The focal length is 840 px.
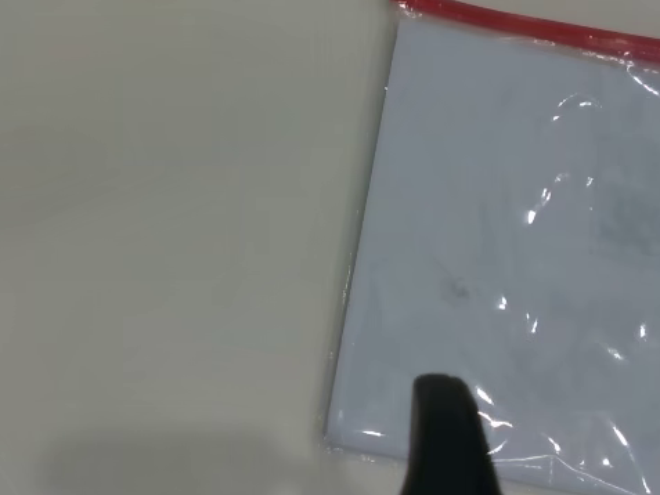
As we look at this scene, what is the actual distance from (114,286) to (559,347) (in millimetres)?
200

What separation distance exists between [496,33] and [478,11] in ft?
0.05

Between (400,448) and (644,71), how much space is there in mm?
226

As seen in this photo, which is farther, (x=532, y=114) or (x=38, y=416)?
(x=532, y=114)

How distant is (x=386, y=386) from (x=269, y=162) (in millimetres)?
115

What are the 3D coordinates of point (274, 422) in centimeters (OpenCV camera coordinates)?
(-2.3, 7.4, 35.9)

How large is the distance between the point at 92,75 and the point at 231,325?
13.3 cm

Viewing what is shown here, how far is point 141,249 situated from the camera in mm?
370

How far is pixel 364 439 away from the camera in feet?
1.19

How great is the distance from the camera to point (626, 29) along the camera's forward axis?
438 millimetres

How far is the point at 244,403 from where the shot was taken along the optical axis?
0.36 m

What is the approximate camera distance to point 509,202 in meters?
0.40

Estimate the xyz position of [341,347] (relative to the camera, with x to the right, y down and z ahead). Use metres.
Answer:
(0.005, 0.044, 0.372)

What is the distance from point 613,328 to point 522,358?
4.6 centimetres

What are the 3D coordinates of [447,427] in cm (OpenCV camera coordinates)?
(1.5, 2.3, 10.7)

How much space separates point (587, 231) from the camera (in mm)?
404

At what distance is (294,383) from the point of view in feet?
1.20

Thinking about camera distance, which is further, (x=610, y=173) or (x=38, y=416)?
(x=610, y=173)

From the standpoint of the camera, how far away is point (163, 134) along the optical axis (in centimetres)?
38.6

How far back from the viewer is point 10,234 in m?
0.36
